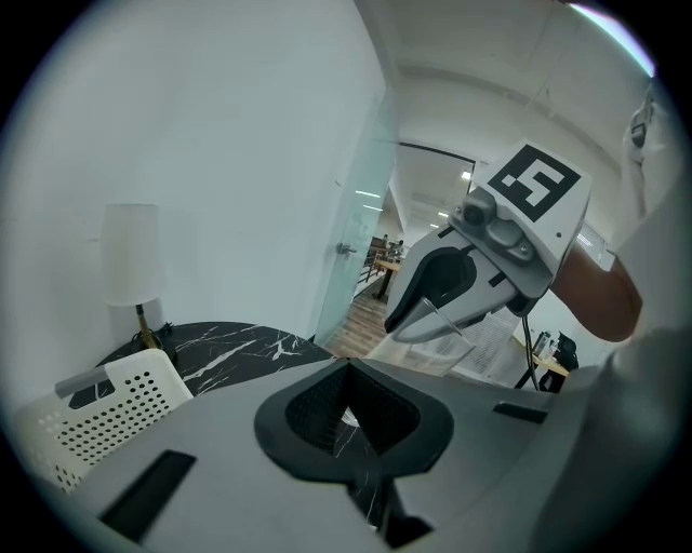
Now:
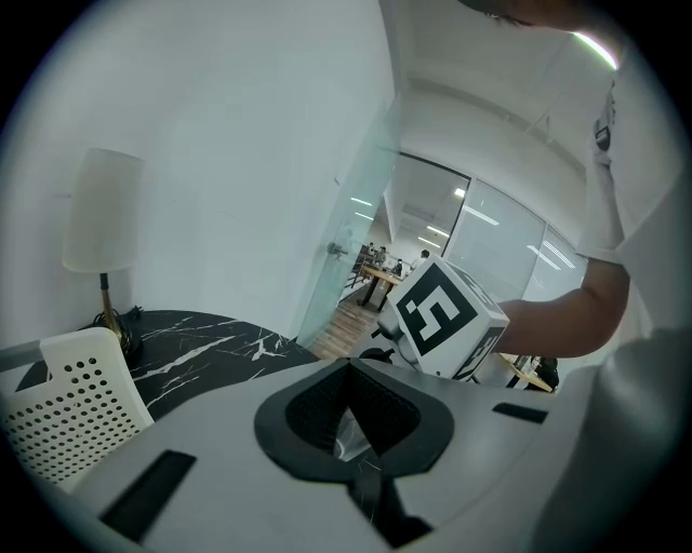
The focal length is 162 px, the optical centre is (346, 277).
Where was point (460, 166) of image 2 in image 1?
[462, 150]
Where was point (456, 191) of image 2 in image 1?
[463, 174]
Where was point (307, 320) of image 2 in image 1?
[323, 318]
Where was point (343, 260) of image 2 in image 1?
[353, 257]
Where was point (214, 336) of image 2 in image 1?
[239, 341]
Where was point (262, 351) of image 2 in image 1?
[280, 351]
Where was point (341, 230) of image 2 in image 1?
[348, 227]
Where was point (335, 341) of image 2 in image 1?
[353, 336]
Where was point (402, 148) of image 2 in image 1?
[402, 138]
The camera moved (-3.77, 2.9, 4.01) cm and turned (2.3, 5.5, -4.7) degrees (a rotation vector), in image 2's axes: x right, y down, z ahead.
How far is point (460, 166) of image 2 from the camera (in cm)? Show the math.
Match in image 1: (462, 150)
Lens distortion: too large to triangulate
Estimated depth ≈ 132.4 cm
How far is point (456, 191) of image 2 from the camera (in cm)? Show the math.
Match in image 1: (463, 174)
Lens distortion: too large to triangulate
Estimated depth ≈ 157.5 cm
